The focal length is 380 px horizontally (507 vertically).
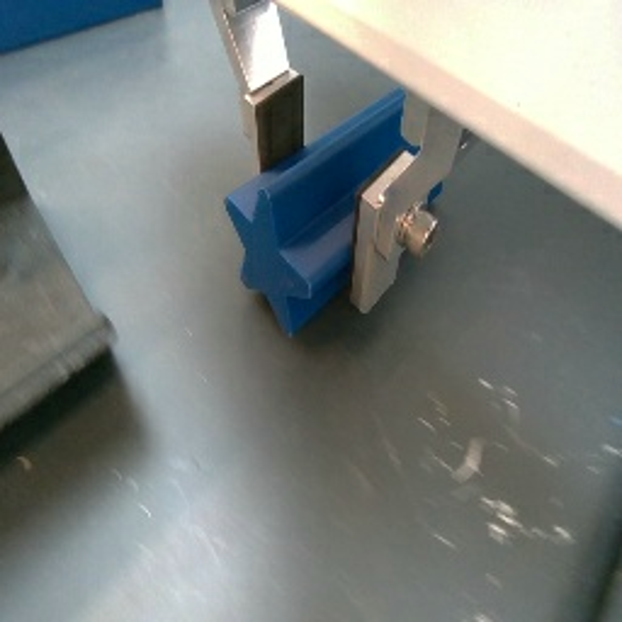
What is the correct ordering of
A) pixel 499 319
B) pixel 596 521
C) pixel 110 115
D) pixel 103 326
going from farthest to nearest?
pixel 110 115 > pixel 499 319 > pixel 596 521 > pixel 103 326

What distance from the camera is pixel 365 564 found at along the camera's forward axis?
108 mm

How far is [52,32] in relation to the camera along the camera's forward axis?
0.797ft

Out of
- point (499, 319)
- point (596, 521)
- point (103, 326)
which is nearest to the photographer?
point (103, 326)

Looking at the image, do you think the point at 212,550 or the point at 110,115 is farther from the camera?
the point at 110,115

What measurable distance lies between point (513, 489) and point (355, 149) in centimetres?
10.0

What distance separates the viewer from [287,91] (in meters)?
0.130

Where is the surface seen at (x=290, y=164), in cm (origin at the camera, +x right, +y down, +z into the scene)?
(-0.5, -4.0, 13.8)

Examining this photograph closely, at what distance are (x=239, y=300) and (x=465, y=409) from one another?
0.090 m

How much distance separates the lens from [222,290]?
15.3 cm

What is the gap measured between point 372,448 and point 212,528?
2.10 inches

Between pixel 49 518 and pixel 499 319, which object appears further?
pixel 499 319

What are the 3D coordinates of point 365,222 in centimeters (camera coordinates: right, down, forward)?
(1.8, -1.9, 11.0)

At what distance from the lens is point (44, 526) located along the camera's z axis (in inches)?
4.24

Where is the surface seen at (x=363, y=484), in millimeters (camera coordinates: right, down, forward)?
(19, 41, 119)

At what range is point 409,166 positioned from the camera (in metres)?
0.103

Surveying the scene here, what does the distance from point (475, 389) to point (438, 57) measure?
100 mm

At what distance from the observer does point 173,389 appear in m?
0.130

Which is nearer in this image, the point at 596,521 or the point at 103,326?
the point at 103,326

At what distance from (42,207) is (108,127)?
5.2 cm

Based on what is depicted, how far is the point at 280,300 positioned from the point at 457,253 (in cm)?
8.9

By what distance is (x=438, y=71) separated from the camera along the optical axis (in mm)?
64

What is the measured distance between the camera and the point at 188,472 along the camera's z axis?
0.385 ft
